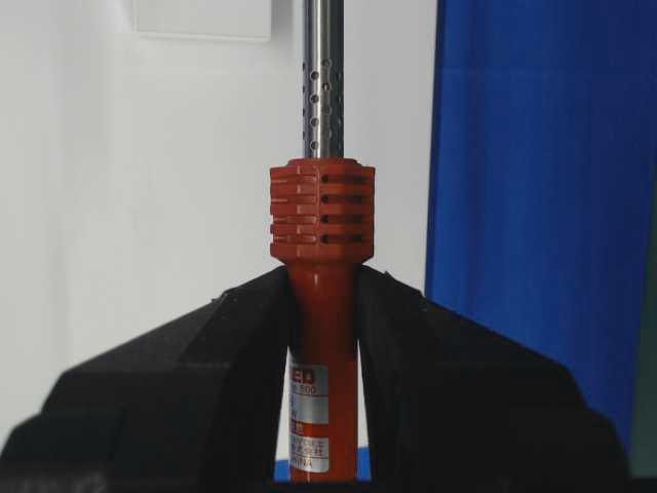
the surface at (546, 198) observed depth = 0.38 m
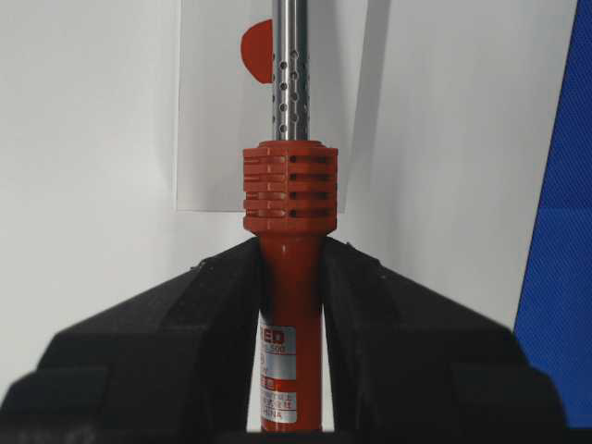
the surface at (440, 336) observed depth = 0.08 m
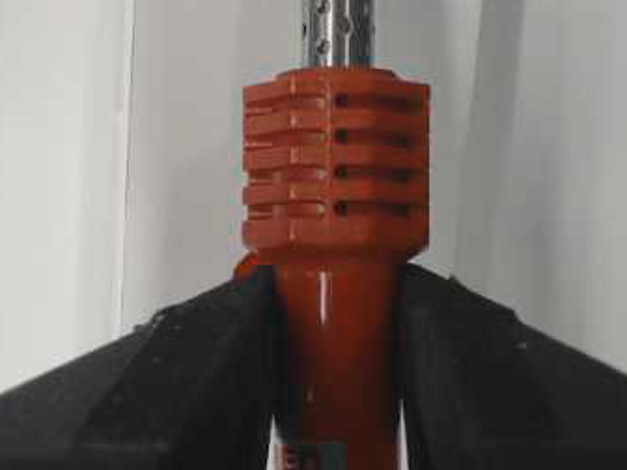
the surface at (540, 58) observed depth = 0.22 m
